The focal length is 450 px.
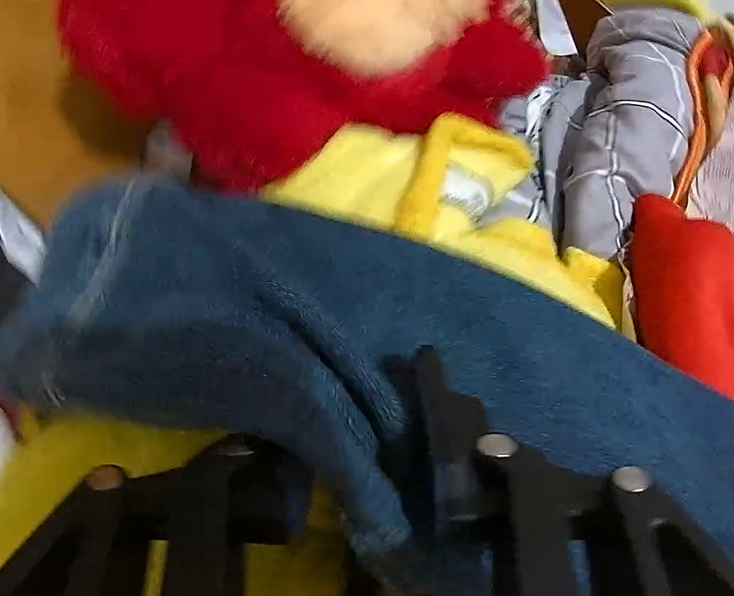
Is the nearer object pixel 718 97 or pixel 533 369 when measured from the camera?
pixel 533 369

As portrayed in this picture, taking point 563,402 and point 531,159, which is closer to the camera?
point 563,402

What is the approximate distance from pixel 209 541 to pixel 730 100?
0.49 m

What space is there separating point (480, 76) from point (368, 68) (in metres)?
0.09

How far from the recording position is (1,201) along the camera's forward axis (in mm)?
173

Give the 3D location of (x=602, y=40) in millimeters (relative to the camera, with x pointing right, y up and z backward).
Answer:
(267, 281, -388)

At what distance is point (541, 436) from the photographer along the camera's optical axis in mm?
128

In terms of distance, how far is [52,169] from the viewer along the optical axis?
0.589 ft

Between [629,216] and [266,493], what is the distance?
0.959 ft

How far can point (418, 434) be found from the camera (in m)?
0.10

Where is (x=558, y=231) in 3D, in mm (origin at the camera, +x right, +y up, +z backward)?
(133, 44, -289)

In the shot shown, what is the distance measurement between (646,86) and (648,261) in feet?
0.57

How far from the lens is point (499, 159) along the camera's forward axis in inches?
9.66

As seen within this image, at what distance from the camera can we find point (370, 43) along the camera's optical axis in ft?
0.57

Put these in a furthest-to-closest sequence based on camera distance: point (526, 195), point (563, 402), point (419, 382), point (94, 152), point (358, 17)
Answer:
point (526, 195) → point (94, 152) → point (358, 17) → point (563, 402) → point (419, 382)

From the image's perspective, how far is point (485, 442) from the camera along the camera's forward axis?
0.08 metres

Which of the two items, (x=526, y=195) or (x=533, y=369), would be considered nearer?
(x=533, y=369)

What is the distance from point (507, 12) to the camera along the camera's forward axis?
9.89 inches

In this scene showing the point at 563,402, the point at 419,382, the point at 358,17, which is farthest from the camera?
the point at 358,17

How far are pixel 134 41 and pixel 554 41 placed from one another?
59.0 centimetres

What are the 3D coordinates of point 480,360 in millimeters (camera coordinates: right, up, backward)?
(35, -20, -136)

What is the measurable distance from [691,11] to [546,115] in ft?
3.54

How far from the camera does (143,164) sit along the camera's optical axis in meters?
0.20
